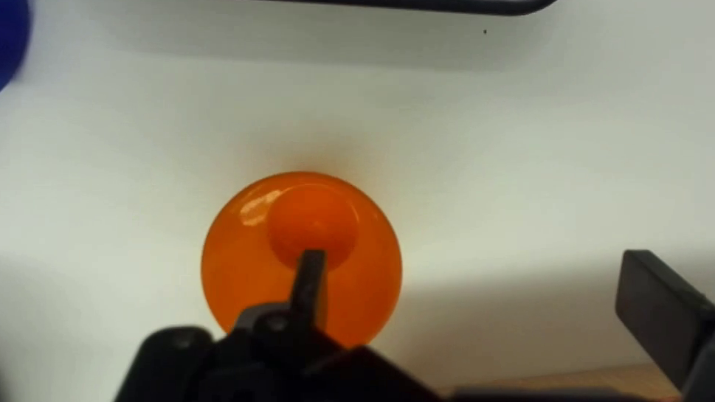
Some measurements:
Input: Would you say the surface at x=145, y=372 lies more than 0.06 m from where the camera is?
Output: yes
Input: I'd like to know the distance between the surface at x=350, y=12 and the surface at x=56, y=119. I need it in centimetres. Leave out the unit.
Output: 15.9
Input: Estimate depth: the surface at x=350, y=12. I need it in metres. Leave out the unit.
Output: 0.274
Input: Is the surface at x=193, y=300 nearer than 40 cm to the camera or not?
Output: yes
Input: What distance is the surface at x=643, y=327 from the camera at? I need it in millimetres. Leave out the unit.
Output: 145
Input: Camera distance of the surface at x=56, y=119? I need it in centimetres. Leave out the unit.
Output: 27.8
